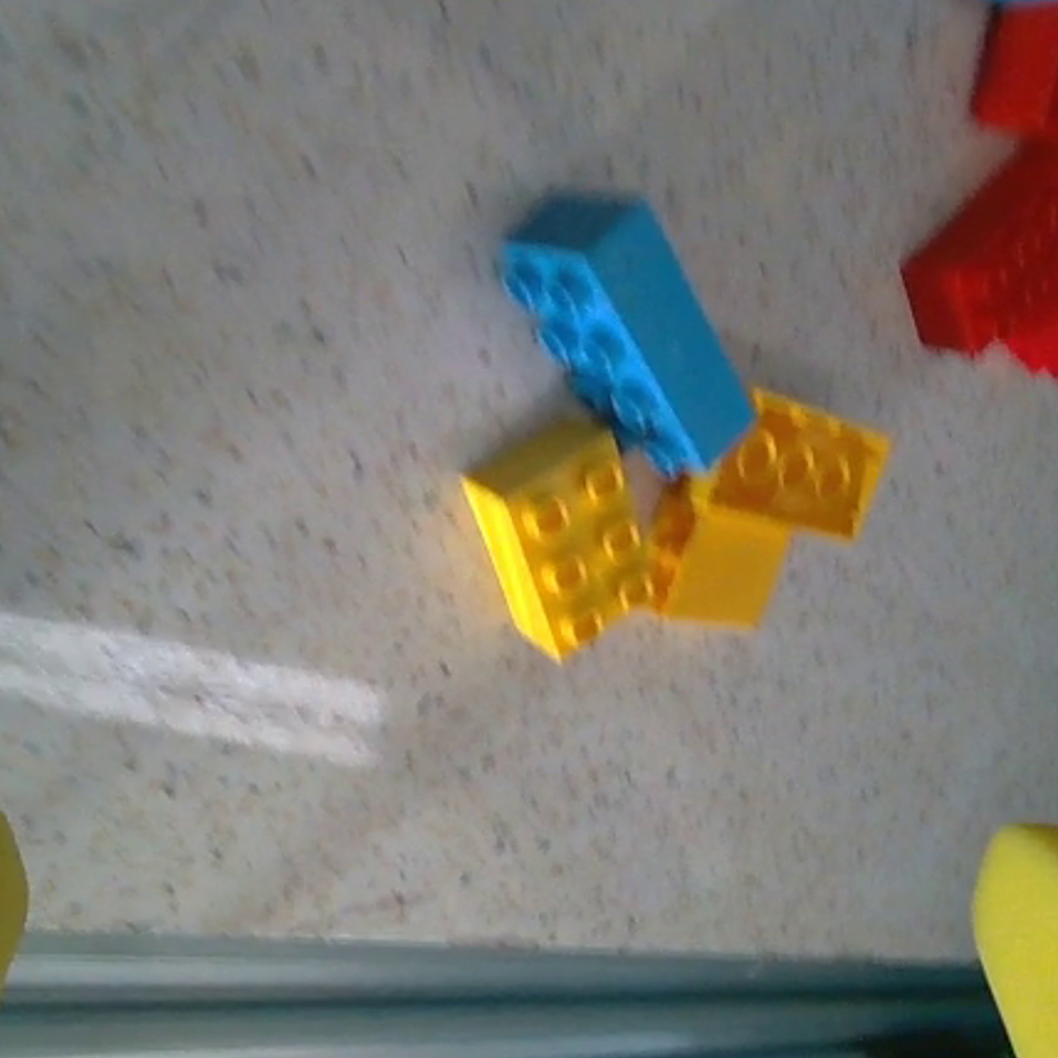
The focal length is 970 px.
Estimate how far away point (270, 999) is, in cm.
24.9
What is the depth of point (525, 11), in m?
0.197
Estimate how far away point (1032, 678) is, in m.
0.406
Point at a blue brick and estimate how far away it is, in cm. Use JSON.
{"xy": [589, 263], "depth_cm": 18.7}
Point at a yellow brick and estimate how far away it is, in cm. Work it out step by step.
Position in the image: (715, 554)
Edge pixels: (690, 620), (729, 510)
Span in pixels = sqrt((729 - 690)^2 + (620 - 510)^2) = 117 px
True span: about 3.1 cm
Depth = focal length * true span / span in pixels = 970 * 3.1 / 117 = 25.7 cm
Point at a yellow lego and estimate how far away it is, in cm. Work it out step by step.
Position in the image: (550, 503)
Edge pixels: (529, 438), (601, 631)
Span in pixels = sqrt((601 - 529)^2 + (631 - 438)^2) = 206 px
True span: about 4.9 cm
Depth = focal length * true span / span in pixels = 970 * 4.9 / 206 = 23.1 cm
